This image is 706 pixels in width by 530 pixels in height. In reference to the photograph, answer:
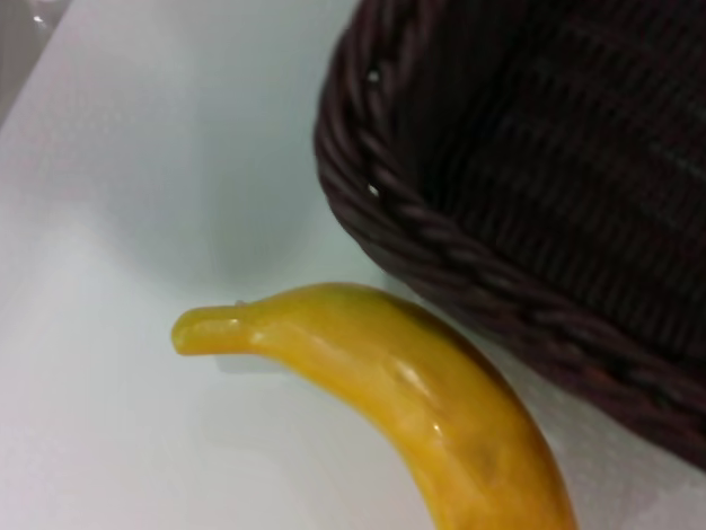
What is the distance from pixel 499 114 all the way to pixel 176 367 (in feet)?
0.472

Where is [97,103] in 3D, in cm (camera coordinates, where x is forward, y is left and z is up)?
(26.1, 9.7, 6.1)

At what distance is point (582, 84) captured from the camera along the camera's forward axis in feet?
0.772

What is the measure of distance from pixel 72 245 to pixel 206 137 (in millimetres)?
64

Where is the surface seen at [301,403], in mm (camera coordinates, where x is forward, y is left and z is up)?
(244, 18, -49)

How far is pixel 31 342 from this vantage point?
0.822 ft

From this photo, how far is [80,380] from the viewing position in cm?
24.8

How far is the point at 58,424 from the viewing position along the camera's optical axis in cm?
24.5

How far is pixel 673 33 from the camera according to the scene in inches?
9.29

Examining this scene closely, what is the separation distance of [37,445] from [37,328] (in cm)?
4.1

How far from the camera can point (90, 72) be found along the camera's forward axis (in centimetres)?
26.2

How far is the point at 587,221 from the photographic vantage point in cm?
23.2

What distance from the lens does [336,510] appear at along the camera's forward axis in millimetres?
239

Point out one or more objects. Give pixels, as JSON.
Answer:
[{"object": "basket", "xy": [442, 240]}, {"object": "banana", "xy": [408, 389]}]

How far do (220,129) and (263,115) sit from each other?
0.017 meters
